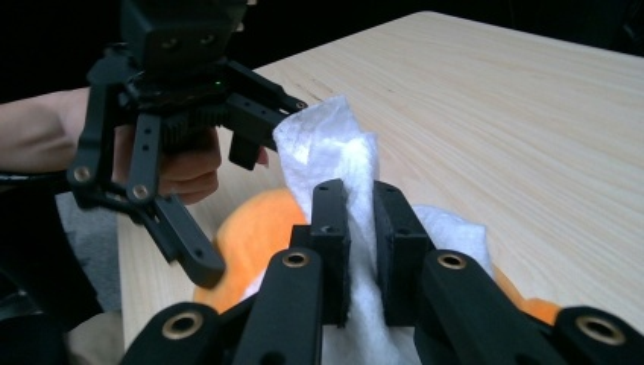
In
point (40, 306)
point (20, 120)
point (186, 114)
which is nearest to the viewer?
point (186, 114)

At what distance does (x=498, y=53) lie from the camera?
0.460 metres

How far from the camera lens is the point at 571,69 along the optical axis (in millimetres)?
398

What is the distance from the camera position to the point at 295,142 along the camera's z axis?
0.130 meters

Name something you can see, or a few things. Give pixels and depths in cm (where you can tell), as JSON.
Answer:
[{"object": "wipe", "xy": [334, 152], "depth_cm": 12.1}, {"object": "ball", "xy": [252, 228]}]

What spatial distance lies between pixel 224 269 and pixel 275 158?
25.3 centimetres

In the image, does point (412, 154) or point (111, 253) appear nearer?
point (412, 154)

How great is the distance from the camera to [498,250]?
0.753 feet

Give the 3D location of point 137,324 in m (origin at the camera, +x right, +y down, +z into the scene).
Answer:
(-0.129, 0.100, 0.230)

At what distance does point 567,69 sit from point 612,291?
0.313 m

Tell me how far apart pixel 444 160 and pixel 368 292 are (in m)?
0.256

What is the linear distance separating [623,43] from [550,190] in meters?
1.551

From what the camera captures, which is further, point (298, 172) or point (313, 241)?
point (298, 172)

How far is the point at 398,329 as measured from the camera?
0.260 ft

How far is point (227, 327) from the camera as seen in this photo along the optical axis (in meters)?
0.062

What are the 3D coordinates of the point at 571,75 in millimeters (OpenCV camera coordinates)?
(296, -127, 388)

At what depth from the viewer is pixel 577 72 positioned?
390mm

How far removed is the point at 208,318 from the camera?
55 millimetres
